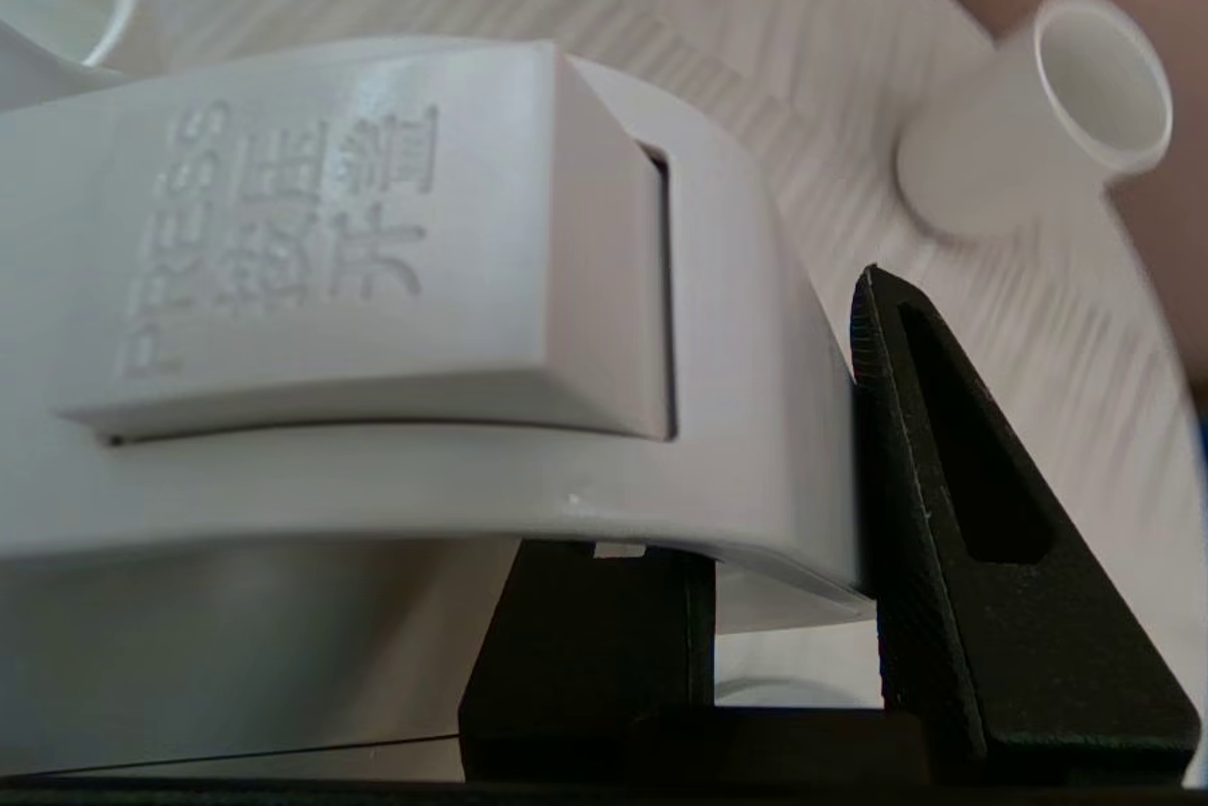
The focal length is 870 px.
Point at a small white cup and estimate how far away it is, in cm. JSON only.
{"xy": [1047, 128], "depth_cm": 34.8}
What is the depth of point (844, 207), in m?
0.404
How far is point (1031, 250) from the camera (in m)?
0.447
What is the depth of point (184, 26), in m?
0.304
